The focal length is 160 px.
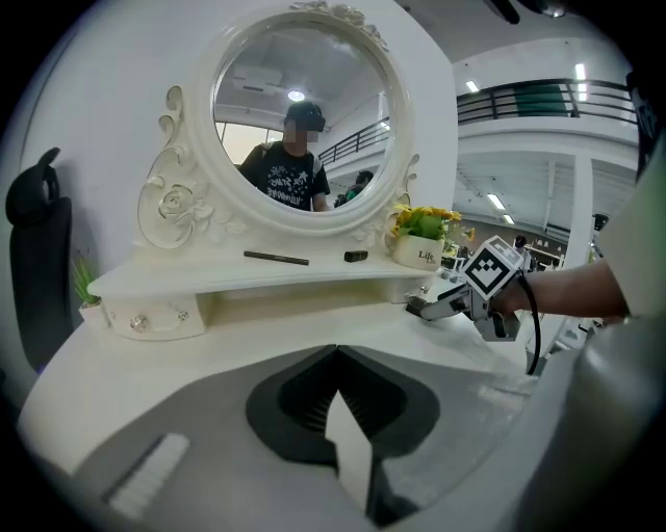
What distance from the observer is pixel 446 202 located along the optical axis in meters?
0.557

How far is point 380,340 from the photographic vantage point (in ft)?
0.796

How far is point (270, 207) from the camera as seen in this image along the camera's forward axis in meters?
0.262

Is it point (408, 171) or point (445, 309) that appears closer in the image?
point (445, 309)

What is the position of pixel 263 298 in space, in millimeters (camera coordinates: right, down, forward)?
(-148, 66, 310)

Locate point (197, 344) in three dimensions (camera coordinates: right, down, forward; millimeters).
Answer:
(-193, 109, 166)

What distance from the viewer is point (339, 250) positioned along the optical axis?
1.240ft

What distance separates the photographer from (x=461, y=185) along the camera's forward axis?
9.589ft

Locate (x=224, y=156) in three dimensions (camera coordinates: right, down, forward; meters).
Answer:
(-0.184, -0.186, 0.198)

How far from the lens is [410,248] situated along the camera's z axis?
359 millimetres

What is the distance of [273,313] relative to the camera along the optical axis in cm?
27.3

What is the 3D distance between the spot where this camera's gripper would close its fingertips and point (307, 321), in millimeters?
174

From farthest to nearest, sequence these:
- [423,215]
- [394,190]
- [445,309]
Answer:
1. [394,190]
2. [423,215]
3. [445,309]

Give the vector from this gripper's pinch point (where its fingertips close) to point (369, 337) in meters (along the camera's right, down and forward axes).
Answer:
(0.052, 0.065, 0.139)

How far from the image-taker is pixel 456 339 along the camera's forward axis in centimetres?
25.2

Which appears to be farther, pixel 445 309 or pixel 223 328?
pixel 445 309

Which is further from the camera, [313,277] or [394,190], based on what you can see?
[394,190]

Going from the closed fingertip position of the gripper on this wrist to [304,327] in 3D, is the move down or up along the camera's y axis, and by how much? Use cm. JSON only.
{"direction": "down", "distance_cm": 4.8}

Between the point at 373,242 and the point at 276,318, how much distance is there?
0.988ft

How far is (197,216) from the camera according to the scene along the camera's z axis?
8.54 inches

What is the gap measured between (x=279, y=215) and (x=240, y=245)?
0.310ft

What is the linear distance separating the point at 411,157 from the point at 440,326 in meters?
0.449

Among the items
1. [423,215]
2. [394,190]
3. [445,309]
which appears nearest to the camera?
[445,309]

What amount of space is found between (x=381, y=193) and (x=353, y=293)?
0.866 feet

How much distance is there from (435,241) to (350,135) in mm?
5533

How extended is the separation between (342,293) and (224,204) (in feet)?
1.051

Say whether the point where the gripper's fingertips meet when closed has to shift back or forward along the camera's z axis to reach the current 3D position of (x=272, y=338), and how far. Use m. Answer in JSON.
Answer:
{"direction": "forward", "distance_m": 0.106}
